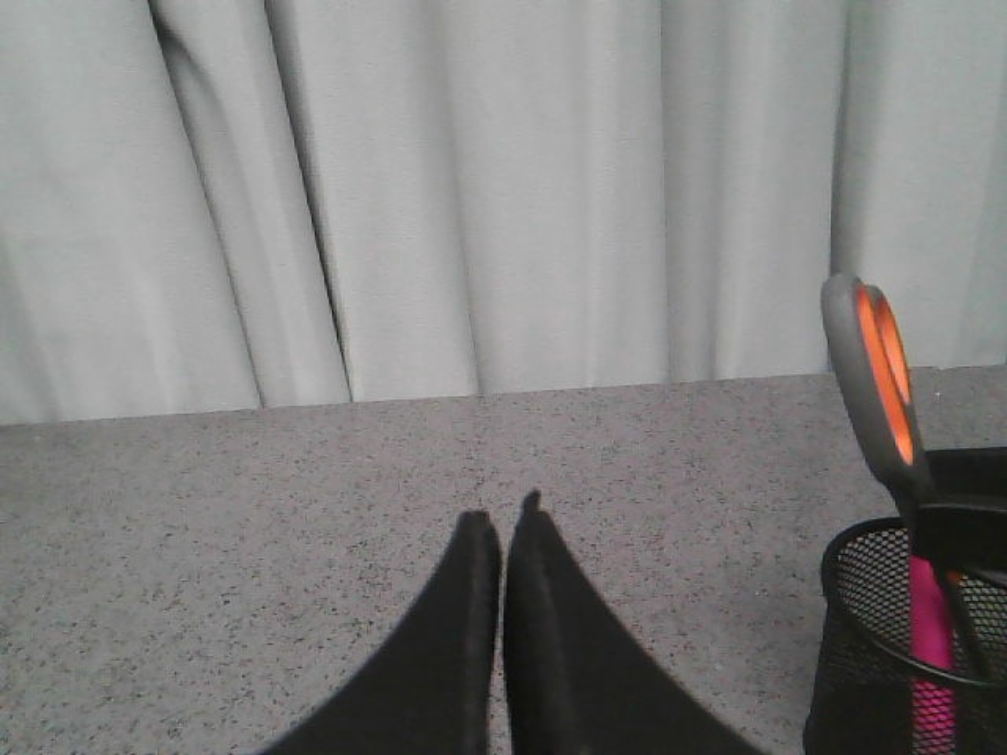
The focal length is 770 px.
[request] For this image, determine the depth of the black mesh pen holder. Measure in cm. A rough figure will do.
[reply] 28 cm
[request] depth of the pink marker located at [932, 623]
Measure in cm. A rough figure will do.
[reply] 27 cm
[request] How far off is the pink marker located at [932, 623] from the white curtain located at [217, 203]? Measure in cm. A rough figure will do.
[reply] 51 cm
